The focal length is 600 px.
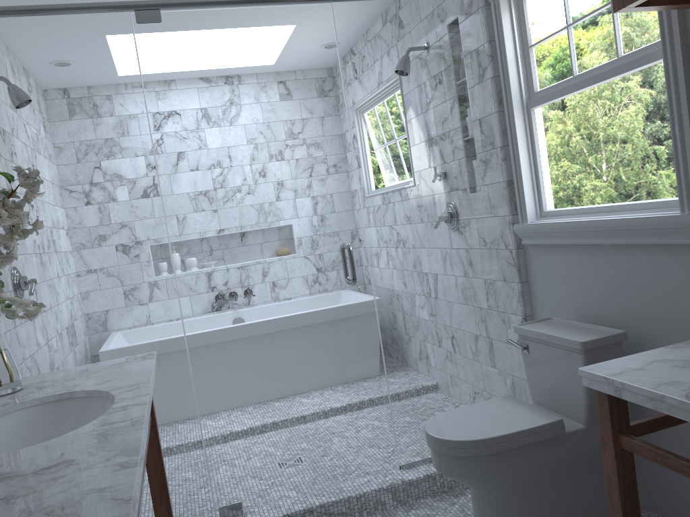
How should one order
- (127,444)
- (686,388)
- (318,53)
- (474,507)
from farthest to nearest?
(318,53), (474,507), (686,388), (127,444)

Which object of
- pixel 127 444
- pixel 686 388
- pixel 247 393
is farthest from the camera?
pixel 247 393

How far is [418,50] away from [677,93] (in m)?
5.14

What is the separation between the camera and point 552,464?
2128 mm

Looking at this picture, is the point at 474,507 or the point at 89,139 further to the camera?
the point at 89,139

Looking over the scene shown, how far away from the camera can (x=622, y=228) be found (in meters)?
2.12

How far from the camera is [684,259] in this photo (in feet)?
6.37

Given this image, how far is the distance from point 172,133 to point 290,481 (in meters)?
4.38

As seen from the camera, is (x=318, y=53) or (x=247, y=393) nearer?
(x=247, y=393)

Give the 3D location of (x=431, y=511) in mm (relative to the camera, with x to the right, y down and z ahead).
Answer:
(364, 1067, 2513)

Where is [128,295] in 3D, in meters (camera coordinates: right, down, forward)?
(-2.28, 0.39, 6.29)

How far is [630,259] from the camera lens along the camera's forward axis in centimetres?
217

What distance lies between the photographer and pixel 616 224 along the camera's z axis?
2.14 m

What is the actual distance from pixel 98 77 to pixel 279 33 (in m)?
2.19

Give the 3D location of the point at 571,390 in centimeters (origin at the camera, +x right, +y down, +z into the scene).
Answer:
(83, 49, 220)

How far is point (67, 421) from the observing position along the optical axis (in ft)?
5.82

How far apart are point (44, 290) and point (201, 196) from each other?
1987 millimetres

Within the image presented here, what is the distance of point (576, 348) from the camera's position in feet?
6.93

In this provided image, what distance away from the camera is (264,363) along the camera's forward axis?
5487 millimetres

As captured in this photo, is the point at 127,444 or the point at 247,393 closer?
the point at 127,444

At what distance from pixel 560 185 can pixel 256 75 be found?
8762 mm

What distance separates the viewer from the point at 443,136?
6.15 m

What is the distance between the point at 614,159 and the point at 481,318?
30.7 feet
